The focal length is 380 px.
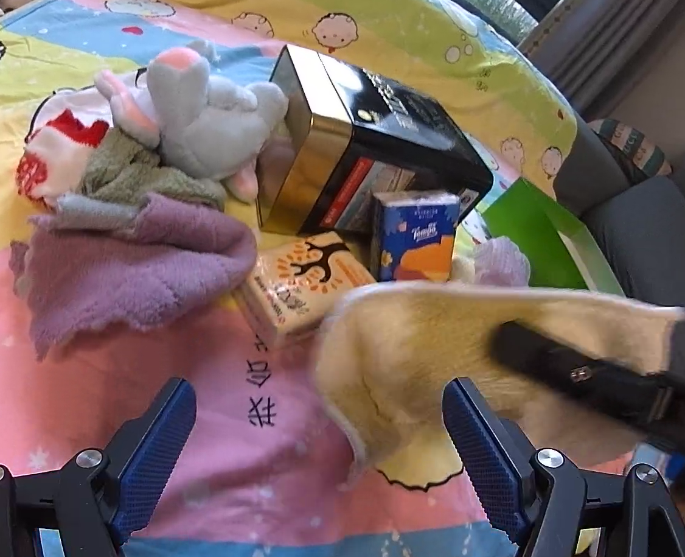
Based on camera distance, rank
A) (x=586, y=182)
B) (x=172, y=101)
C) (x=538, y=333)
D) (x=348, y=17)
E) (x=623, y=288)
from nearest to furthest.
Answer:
(x=538, y=333) < (x=172, y=101) < (x=348, y=17) < (x=623, y=288) < (x=586, y=182)

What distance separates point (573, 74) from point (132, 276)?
4.801 feet

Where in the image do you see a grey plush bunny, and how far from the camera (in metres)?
[203,120], 0.169 metres

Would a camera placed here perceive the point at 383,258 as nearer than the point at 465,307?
No

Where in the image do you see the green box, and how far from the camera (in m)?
(538,230), 0.347 m

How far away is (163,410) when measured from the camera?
0.290 feet

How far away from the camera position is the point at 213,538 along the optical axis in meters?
0.118

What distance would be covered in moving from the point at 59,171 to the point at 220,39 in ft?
1.132

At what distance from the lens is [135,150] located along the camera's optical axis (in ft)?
0.497

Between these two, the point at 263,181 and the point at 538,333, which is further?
the point at 263,181

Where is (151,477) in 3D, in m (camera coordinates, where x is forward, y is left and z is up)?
(0.073, 0.045, -0.048)

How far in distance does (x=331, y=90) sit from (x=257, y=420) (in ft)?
0.629

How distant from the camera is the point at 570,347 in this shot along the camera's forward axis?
0.124m

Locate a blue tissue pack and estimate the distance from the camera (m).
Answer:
(416, 239), 0.222 m

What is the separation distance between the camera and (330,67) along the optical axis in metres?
0.236

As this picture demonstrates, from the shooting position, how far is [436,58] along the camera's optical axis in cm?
57.9

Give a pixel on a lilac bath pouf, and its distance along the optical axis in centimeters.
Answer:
(504,260), 29.7 centimeters

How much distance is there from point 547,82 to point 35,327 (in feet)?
3.169

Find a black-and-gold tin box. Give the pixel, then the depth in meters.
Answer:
[373,145], 0.204 meters

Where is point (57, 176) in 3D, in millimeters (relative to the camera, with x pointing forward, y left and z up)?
(132, 131, 48)

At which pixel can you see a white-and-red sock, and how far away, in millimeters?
(48, 151), 136 millimeters

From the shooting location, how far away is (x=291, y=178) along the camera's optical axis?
20.8 centimetres

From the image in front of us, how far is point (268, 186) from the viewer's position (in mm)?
231
